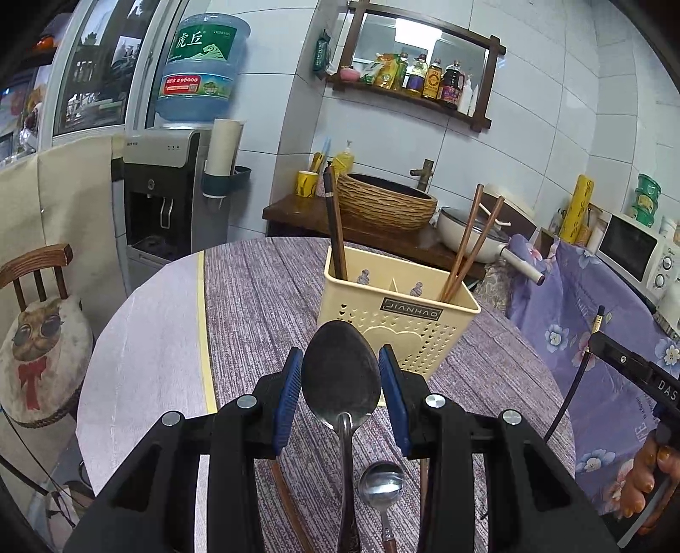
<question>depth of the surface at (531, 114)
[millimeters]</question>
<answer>817 mm</answer>
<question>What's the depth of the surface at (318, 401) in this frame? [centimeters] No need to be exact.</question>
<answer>11 cm</answer>
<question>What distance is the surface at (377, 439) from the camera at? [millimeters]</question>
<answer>239 mm</answer>
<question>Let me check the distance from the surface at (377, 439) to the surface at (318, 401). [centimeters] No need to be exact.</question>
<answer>18 cm</answer>
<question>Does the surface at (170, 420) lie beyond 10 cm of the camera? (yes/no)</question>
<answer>no</answer>
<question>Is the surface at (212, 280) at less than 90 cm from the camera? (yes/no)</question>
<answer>yes</answer>
